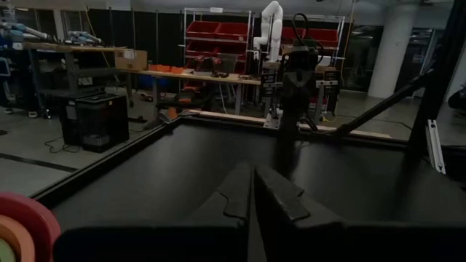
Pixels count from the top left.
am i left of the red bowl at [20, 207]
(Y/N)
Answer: N
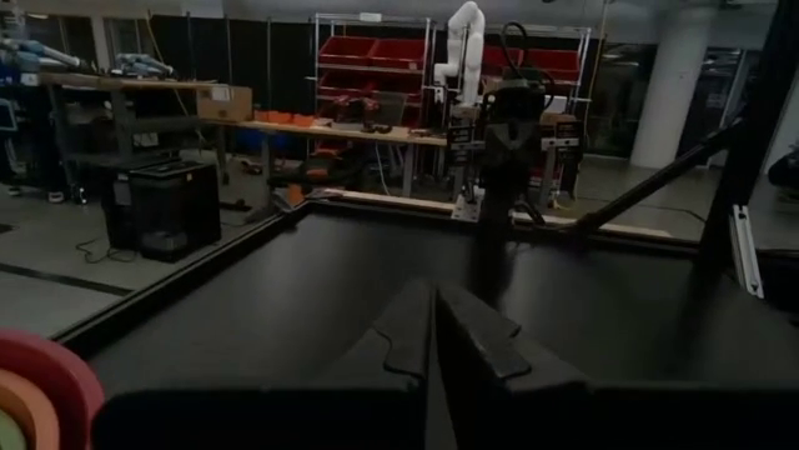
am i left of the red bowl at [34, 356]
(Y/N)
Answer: N
